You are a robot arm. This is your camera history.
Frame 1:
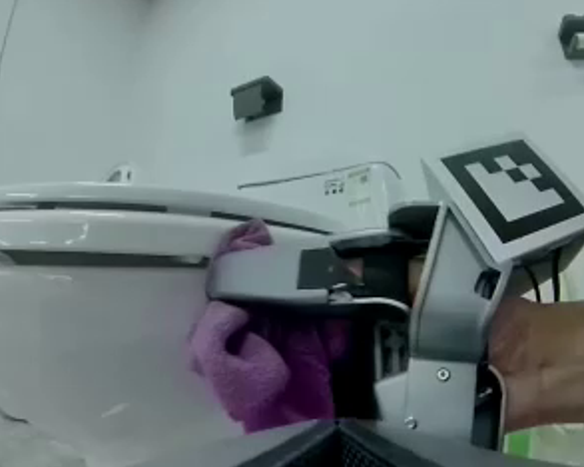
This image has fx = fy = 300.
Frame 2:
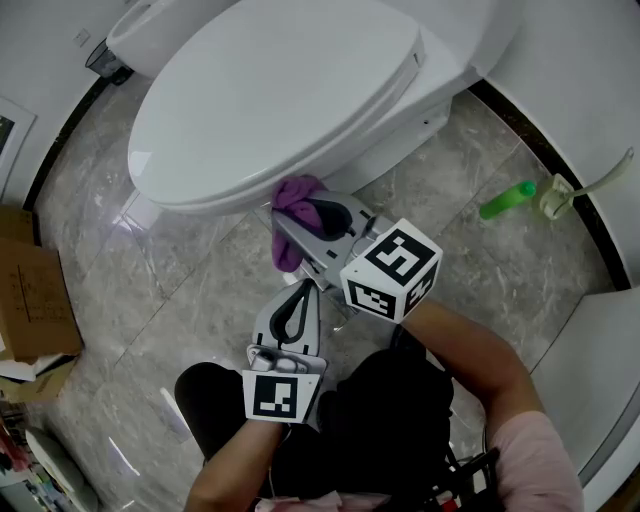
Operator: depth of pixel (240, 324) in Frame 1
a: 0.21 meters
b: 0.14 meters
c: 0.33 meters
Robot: b
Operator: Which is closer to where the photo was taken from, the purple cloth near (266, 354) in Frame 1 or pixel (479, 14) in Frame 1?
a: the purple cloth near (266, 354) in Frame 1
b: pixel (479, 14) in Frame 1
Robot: a
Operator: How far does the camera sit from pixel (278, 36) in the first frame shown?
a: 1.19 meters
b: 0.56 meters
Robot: a
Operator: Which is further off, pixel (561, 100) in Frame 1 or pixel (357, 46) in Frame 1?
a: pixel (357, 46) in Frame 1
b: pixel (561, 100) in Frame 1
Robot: a
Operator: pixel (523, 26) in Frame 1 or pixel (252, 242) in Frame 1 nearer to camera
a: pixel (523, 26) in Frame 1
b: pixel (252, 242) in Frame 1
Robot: b
